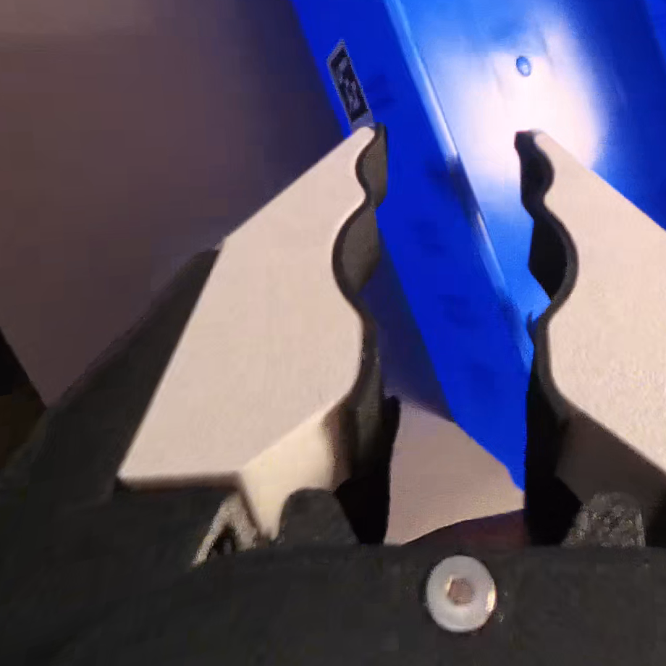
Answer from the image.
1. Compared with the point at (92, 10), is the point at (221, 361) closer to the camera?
yes
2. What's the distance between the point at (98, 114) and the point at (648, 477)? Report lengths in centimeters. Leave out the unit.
19.9
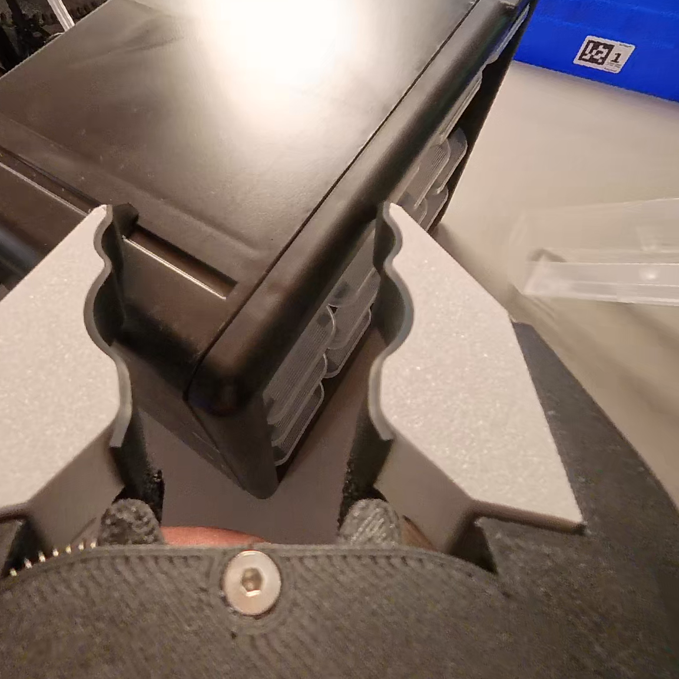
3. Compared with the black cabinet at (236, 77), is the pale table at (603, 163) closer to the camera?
no
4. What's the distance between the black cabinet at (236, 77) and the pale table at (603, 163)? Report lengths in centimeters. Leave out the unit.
39.5
